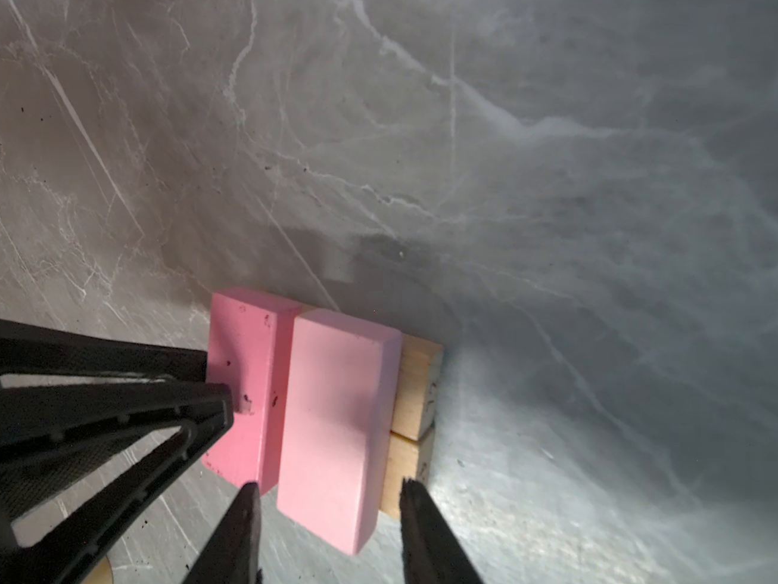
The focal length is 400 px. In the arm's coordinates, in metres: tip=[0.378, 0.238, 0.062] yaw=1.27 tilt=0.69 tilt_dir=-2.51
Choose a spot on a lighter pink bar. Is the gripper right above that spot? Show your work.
Lighter pink bar: pixel (330, 410)
Where the gripper would land: (363, 467)
Gap right in the image ~ -0.010 m
Gap up in the image ~ 0.013 m
Image right, in the arm's axes = (cos(yaw), sin(yaw)) = (cos(1.27), sin(1.27)) = (0.296, 0.955)
Image up, in the arm's axes = (-sin(yaw), cos(yaw)) = (-0.955, 0.296)
Move = gap right * image right + gap up * image up = -0.010 * (0.296, 0.955) + 0.013 * (-0.955, 0.296) = (-0.015, -0.006) m
Target = tip + move = (0.378, 0.238) + (-0.015, -0.006) = (0.363, 0.232) m
Distance to move = sqrt((-0.015)**2 + (-0.006)**2) = 0.016 m
Lined up (within 0.02 m)? 0.016 < 0.02, so yes
